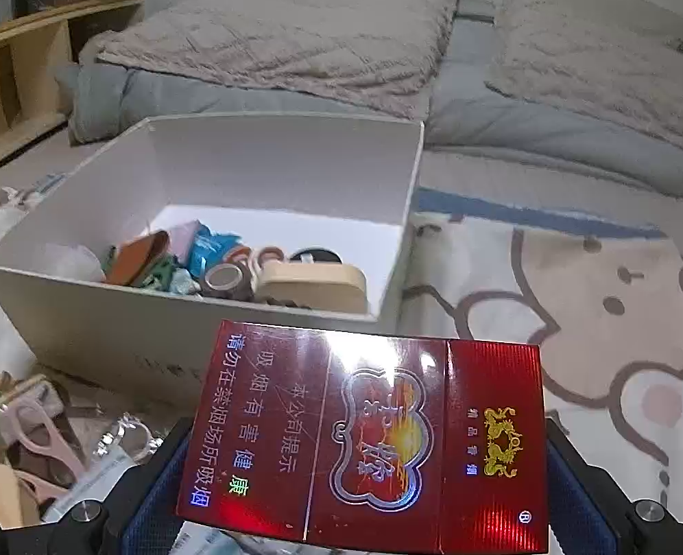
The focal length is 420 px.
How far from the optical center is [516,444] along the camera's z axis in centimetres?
8.7

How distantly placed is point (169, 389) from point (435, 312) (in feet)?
0.685

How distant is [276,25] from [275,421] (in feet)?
2.766

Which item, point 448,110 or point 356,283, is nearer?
point 356,283

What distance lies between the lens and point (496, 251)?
1.298 ft

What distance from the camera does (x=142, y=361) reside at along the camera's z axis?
23.8 centimetres

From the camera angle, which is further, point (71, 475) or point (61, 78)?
point (61, 78)

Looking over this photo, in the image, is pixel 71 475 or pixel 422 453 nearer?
pixel 422 453

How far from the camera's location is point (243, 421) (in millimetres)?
95

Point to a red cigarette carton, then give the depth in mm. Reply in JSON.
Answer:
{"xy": [364, 435], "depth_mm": 92}

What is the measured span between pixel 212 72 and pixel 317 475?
2.585 feet

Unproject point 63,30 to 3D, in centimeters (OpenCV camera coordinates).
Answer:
(-69.0, -61.9, 74.4)

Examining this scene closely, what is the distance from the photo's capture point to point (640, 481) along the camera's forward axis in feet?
0.656

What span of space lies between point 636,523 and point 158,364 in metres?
0.245

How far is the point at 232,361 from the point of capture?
0.346 ft

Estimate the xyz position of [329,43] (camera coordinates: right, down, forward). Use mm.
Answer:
(-27, -433, 699)

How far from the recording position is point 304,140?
40.4 cm

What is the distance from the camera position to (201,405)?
0.098m
